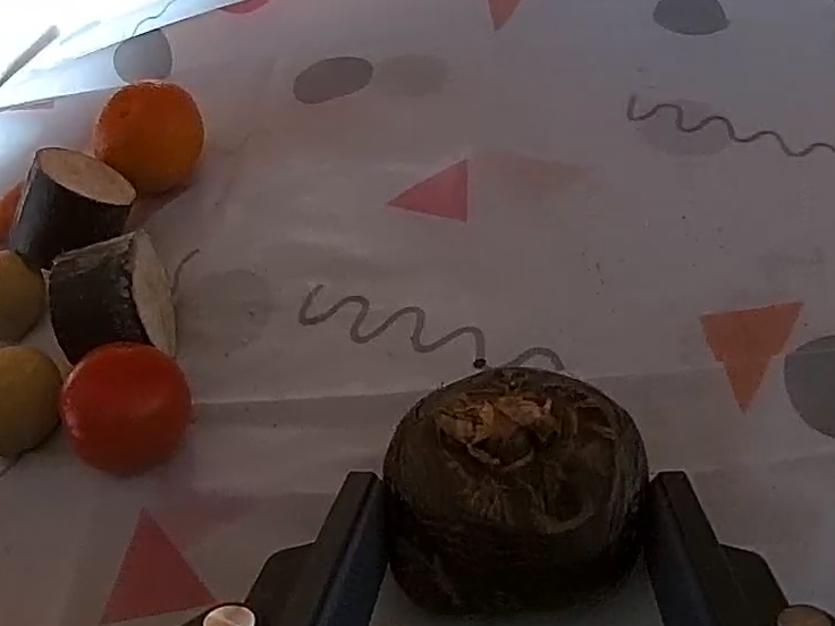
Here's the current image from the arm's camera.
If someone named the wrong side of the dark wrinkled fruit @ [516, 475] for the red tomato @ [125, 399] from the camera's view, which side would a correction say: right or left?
left
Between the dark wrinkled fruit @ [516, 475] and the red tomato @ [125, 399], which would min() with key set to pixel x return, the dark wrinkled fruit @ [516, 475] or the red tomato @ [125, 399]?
the red tomato
